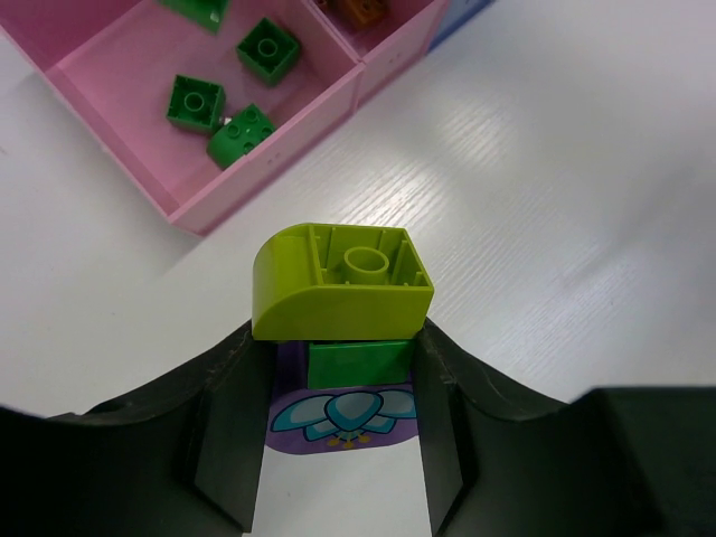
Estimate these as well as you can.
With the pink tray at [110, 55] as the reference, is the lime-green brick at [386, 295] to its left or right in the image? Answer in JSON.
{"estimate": "right"}
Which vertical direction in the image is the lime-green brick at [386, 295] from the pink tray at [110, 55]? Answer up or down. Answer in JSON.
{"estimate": "down"}
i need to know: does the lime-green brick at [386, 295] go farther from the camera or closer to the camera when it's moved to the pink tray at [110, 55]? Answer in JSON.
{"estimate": "farther"}
